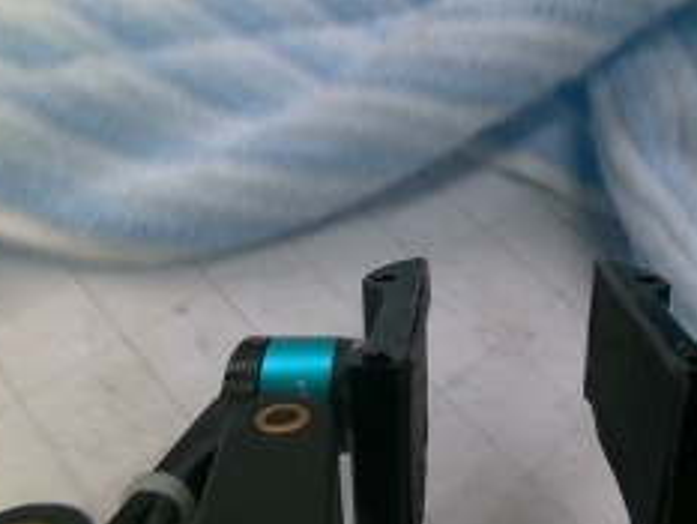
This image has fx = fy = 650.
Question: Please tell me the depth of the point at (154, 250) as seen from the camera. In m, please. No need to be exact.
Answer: 0.15

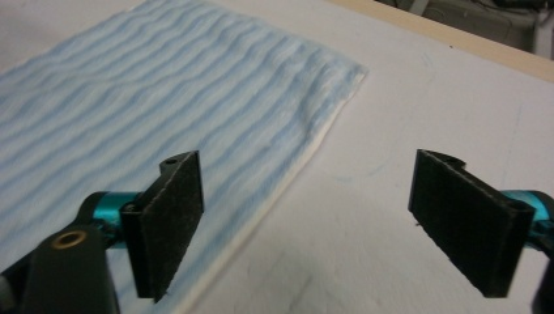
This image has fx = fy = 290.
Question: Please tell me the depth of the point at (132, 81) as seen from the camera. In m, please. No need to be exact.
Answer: 0.24

